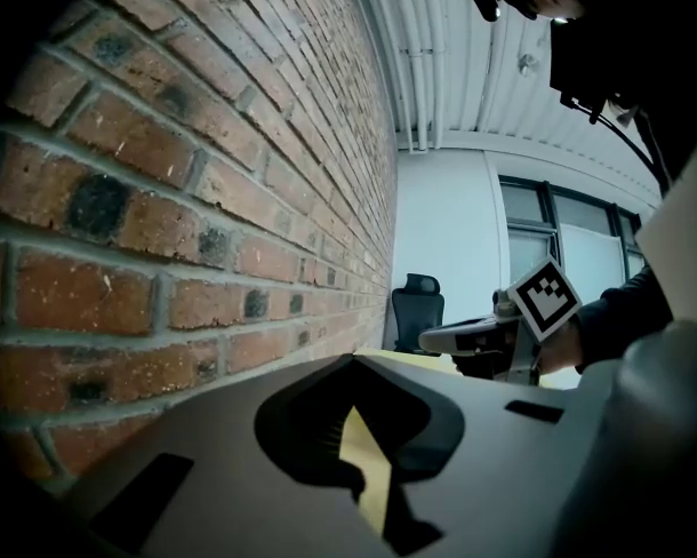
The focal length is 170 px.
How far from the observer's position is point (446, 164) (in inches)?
62.80

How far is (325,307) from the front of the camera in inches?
14.82

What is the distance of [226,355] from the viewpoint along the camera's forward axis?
0.522 feet

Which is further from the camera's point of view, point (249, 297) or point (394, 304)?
point (394, 304)

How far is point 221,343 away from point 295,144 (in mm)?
292

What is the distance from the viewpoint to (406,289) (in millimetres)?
1408

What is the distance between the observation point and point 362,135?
0.512m

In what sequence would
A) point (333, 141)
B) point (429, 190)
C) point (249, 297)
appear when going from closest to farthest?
1. point (249, 297)
2. point (333, 141)
3. point (429, 190)

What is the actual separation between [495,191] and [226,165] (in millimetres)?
2261

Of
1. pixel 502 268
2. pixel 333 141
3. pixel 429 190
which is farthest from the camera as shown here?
pixel 429 190

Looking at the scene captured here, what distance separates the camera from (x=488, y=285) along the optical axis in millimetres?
1343

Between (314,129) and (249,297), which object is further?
(314,129)

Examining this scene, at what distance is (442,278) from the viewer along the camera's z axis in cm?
148.4

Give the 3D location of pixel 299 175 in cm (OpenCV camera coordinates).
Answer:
(-7.9, -16.6, 24.6)

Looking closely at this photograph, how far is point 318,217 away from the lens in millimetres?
315

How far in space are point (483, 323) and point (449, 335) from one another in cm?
4.5

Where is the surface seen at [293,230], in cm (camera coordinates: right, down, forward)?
(-8.5, -7.4, 25.2)

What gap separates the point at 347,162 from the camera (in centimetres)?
41.8

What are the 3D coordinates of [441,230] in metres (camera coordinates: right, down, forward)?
(0.919, -0.477, 1.539)

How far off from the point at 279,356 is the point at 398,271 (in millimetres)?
1510

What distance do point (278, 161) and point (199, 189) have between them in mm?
122

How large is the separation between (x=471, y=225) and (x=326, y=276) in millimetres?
1742

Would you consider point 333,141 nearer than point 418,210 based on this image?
Yes
